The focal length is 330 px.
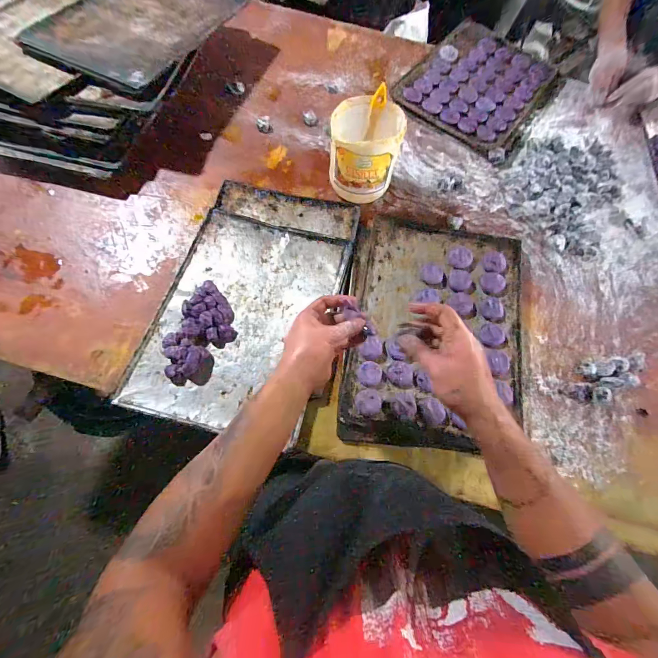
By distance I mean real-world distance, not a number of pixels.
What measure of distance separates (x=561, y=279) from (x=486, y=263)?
0.197 meters

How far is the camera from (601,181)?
31.02 inches

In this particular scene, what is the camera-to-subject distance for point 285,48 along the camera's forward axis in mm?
905

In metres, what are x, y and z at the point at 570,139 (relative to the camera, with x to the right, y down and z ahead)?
(0.663, -0.522, 0.855)

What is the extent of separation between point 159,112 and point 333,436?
790mm

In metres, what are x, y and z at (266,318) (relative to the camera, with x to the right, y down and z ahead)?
(-0.125, -0.023, 0.660)

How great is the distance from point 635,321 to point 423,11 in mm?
1620

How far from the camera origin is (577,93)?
0.928 metres

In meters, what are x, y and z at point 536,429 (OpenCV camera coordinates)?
(0.393, 0.187, 0.619)

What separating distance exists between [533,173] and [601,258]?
0.857ft

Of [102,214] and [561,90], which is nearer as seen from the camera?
[102,214]

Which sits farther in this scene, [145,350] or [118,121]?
[118,121]

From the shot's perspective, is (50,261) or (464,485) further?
(50,261)

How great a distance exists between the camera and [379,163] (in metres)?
0.634

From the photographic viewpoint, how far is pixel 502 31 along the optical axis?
152.1 cm

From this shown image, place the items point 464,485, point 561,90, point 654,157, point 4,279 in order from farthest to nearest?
point 561,90, point 654,157, point 4,279, point 464,485

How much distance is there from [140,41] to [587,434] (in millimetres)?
1276

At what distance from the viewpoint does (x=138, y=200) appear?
2.424 feet

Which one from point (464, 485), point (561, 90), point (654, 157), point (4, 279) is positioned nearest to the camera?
point (464, 485)

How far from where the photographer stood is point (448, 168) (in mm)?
802

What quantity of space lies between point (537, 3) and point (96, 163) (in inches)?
78.85

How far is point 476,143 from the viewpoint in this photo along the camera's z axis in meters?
0.824

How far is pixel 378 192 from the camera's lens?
0.724 metres
